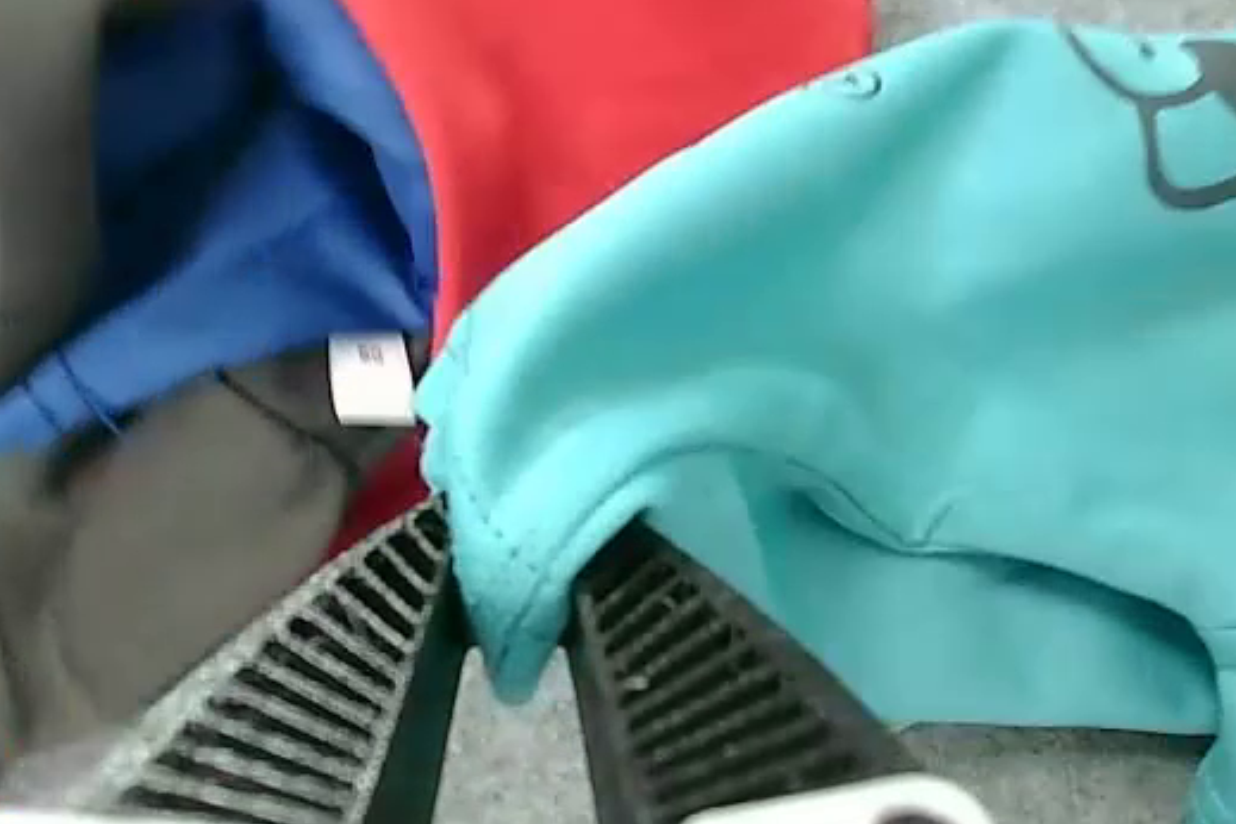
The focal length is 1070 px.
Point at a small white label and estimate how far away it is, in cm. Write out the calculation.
Position in the image: (370, 379)
Edge pixels: (371, 334), (371, 425)
Size in pixels = 425 - 334 = 91 px
Actual size ≈ 1.7 cm
Depth = focal length * actual size / size in pixels = 1070 * 1.7 / 91 = 20.0 cm
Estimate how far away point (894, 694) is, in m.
0.170
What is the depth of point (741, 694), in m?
0.094
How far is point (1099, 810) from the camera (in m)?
0.194
